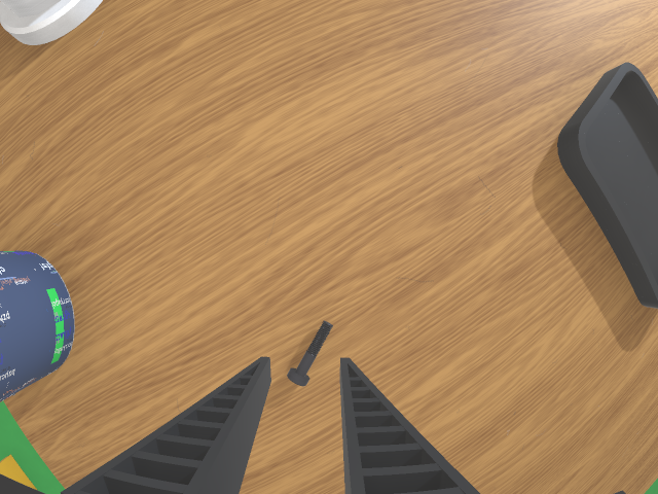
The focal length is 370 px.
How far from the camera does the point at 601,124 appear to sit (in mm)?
212

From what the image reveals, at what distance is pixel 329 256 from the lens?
19.1cm

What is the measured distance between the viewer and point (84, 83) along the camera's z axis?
0.570 feet

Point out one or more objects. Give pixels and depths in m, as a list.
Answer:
- bolt (309, 356): 0.182 m
- tray (636, 183): 0.217 m

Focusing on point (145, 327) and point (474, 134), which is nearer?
point (145, 327)

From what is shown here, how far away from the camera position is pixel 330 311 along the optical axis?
0.628 ft

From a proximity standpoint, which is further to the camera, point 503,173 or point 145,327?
point 503,173

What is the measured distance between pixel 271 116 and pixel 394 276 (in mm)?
106

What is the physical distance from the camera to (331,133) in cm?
19.1

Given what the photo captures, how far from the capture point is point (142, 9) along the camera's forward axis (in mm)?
177

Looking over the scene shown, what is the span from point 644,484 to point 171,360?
45.2cm

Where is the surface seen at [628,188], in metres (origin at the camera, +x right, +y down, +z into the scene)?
(0.225, -0.044, 0.215)

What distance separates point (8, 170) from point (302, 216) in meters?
0.188

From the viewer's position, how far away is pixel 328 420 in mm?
191

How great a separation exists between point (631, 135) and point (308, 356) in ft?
0.944

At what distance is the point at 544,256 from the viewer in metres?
0.208

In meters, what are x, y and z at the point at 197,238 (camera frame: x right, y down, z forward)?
(-0.067, -0.004, 0.183)
